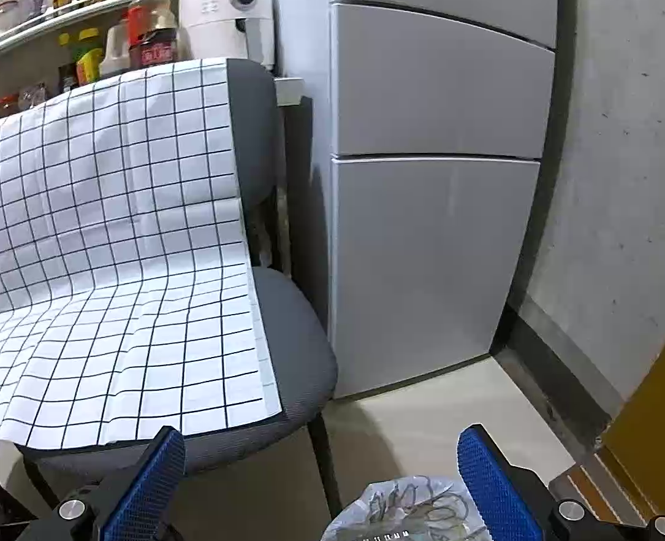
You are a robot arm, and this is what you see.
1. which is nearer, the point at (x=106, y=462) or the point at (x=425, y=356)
the point at (x=106, y=462)
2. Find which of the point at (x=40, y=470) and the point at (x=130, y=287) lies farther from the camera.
the point at (x=130, y=287)
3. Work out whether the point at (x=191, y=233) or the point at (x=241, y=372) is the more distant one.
the point at (x=191, y=233)
